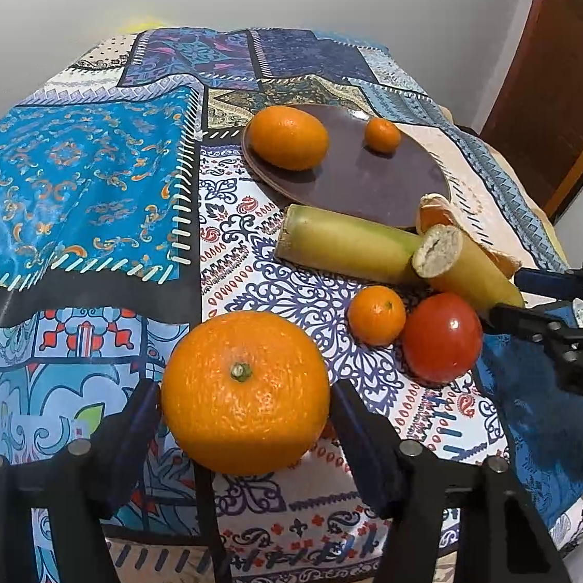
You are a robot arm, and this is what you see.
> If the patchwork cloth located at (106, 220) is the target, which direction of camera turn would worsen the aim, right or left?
right
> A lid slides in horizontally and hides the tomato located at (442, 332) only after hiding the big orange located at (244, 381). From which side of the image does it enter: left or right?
left
